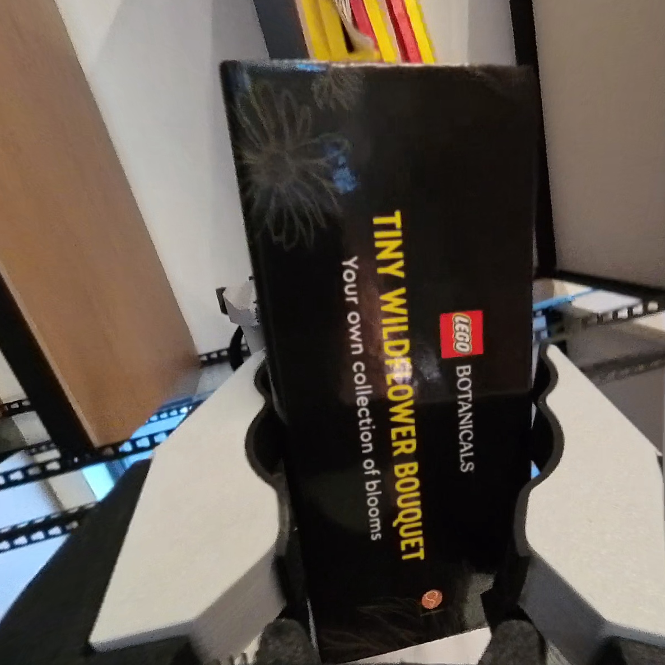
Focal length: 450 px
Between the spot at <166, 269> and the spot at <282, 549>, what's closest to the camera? The spot at <282, 549>
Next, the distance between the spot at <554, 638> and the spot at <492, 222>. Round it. About 3 inches
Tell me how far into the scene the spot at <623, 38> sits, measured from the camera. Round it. About 34 inches
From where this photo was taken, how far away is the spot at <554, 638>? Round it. About 2 inches
